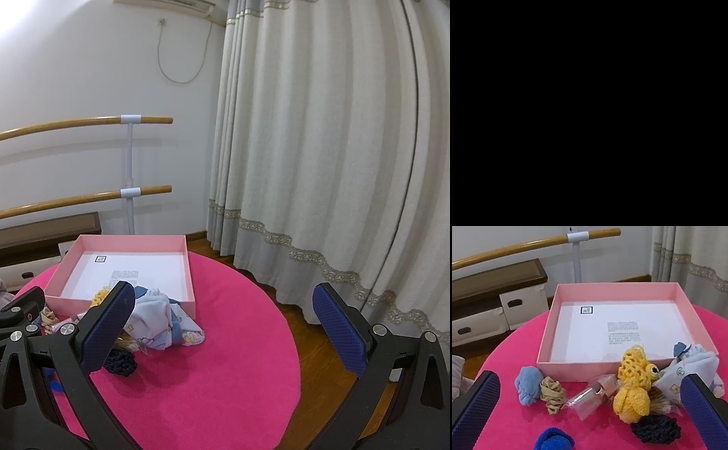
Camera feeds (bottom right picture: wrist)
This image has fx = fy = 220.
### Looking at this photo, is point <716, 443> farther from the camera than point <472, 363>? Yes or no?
No

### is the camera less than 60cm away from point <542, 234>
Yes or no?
No

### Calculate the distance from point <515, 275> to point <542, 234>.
38cm

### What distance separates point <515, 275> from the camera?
135cm

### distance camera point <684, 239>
138cm

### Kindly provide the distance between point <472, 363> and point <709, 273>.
174cm

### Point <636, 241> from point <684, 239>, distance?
51cm

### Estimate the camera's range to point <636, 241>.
178cm

